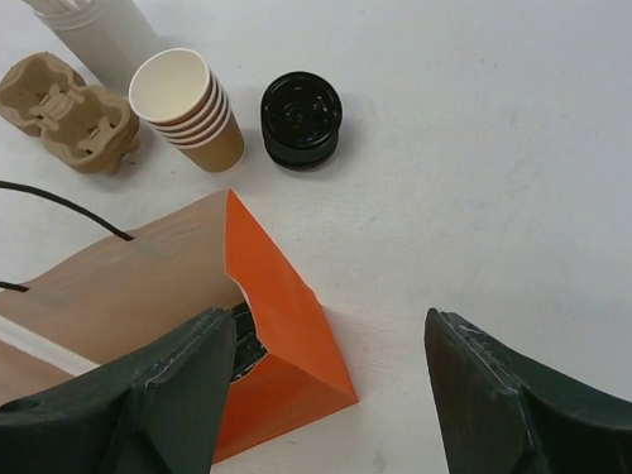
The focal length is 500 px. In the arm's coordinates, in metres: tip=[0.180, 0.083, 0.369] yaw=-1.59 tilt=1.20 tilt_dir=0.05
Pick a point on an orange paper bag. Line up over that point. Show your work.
Orange paper bag: at (123, 292)
Where the gripper would land: (389, 369)
Error right in the picture ~ -0.174 m
Error up in the picture ~ 0.041 m
Picture right, in the arm's axes = (cos(yaw), sin(yaw)) = (cos(-1.59), sin(-1.59)) = (-0.019, -1.000)
Picture up, in the arm's axes = (-sin(yaw), cos(yaw)) = (1.000, -0.019)
Move = error right * picture right + error up * picture up = -0.174 * (-0.019, -1.000) + 0.041 * (1.000, -0.019) = (0.044, 0.173) m
Target = tip + move = (0.180, 0.083) + (0.044, 0.173) = (0.224, 0.256) m
Distance to move = sqrt(0.044**2 + 0.173**2) = 0.179 m
Lined up before the move (within 0.02 m)? 0.179 >= 0.02, so no
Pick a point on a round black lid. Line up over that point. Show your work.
Round black lid: at (302, 111)
Where the gripper would land: (389, 369)
Error right in the picture ~ -0.084 m
Error up in the picture ~ 0.271 m
Picture right, in the arm's axes = (cos(yaw), sin(yaw)) = (cos(-1.59), sin(-1.59)) = (-0.019, -1.000)
Picture up, in the arm's axes = (-sin(yaw), cos(yaw)) = (1.000, -0.019)
Move = error right * picture right + error up * picture up = -0.084 * (-0.019, -1.000) + 0.271 * (1.000, -0.019) = (0.273, 0.079) m
Target = tip + move = (0.180, 0.083) + (0.273, 0.079) = (0.453, 0.162) m
Distance to move = sqrt(0.273**2 + 0.079**2) = 0.284 m
Lined up before the move (within 0.02 m)? 0.284 >= 0.02, so no
